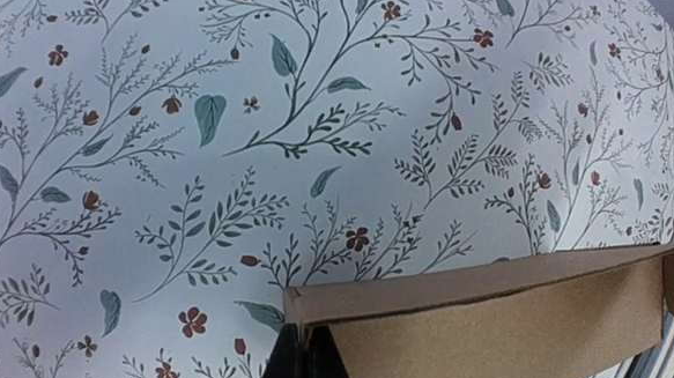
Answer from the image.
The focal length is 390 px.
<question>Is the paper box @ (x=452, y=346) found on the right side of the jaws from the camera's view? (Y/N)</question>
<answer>Y</answer>
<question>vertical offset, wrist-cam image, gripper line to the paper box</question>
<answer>down by 0.024m</answer>
